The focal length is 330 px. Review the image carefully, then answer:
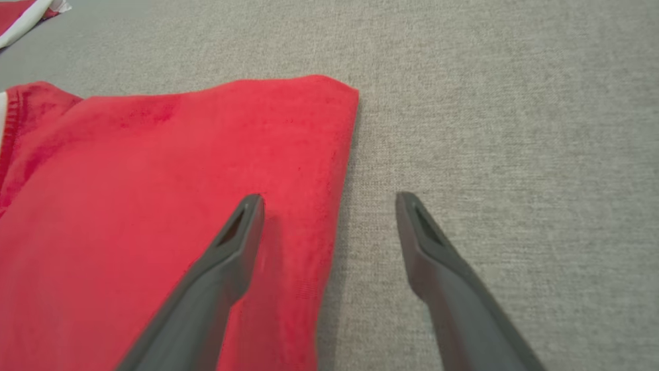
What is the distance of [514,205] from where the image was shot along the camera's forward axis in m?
0.124

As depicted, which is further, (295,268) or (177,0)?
(177,0)

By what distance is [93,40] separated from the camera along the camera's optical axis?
0.966 ft

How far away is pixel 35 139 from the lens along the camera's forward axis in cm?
17.2

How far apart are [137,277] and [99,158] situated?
0.077m

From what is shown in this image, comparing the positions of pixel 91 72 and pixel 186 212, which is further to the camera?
pixel 91 72

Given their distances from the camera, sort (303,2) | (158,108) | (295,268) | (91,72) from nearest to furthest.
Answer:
(295,268), (158,108), (303,2), (91,72)

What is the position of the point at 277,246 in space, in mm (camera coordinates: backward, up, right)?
(-112, -21, -18)

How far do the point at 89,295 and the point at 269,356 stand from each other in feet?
0.241

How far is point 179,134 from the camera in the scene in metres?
0.151

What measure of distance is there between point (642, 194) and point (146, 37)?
12.97 inches

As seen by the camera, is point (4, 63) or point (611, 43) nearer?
point (611, 43)

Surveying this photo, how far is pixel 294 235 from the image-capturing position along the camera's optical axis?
0.374 feet

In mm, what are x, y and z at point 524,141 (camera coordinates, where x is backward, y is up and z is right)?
(-134, 18, 79)

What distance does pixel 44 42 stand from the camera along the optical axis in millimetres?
340

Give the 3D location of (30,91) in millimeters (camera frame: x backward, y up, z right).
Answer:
(-186, 58, -184)

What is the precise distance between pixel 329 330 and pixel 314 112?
0.087 meters

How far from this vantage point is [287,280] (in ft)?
0.354

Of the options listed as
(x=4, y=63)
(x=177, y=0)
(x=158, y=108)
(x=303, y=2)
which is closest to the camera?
(x=158, y=108)

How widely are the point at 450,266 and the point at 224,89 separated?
130 mm

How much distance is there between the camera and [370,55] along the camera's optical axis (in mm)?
180

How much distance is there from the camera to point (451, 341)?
70 mm
